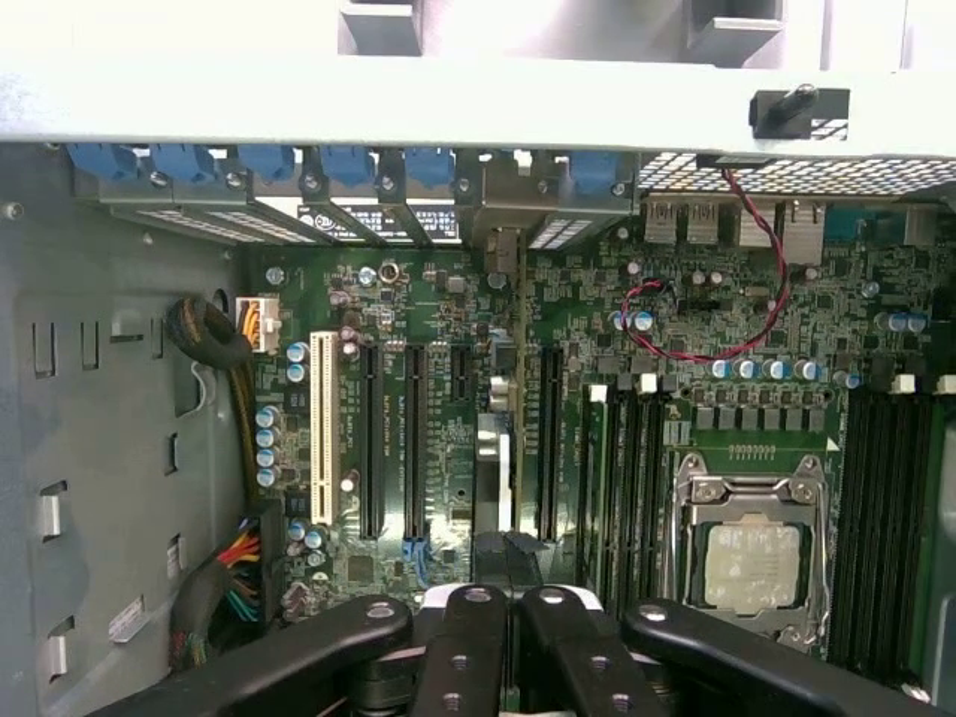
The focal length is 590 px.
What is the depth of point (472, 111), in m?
0.11
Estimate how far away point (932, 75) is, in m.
0.11
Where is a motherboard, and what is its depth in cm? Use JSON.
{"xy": [659, 474], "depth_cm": 27.1}
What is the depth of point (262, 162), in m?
0.14
